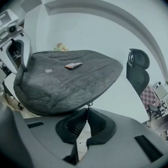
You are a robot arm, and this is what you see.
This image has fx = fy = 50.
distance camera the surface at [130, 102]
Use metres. ~0.161 m.
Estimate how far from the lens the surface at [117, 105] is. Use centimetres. ~14.5 cm.
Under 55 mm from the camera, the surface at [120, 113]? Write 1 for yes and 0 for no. 0
